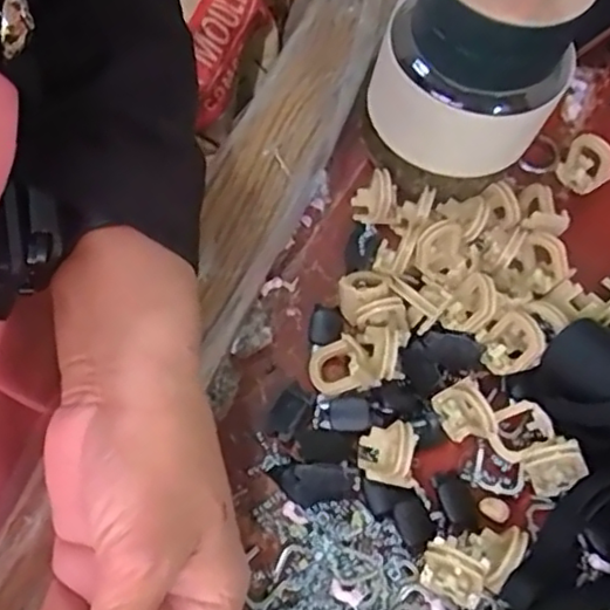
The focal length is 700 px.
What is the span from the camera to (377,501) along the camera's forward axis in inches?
10.89

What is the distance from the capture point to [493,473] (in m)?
0.288

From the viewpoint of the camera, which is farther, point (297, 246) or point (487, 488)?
point (297, 246)

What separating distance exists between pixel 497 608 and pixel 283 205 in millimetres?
182

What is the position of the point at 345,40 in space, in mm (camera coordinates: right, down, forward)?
(21, -136, 358)

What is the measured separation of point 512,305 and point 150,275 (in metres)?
0.157

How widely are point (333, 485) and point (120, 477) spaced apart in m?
0.101

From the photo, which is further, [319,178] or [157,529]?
[319,178]

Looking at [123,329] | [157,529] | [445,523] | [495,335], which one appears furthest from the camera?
[495,335]

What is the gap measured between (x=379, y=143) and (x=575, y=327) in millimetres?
116

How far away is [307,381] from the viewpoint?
0.295 m

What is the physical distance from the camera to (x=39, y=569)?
238 millimetres

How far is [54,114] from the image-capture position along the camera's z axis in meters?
0.214

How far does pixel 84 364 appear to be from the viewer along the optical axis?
22.6 centimetres

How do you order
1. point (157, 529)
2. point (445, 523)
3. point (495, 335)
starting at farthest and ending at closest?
point (495, 335), point (445, 523), point (157, 529)

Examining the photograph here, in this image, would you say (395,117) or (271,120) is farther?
(271,120)

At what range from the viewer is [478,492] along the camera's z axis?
0.933ft

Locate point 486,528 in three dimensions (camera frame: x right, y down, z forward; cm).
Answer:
(6.9, 8.6, 27.9)

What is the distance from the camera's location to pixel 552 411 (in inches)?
11.22

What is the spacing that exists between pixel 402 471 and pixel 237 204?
0.442 ft

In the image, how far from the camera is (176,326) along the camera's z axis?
0.737 feet

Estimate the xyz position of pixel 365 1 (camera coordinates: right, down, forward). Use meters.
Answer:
(0.032, -0.161, 0.370)

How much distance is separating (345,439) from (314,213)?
111 mm
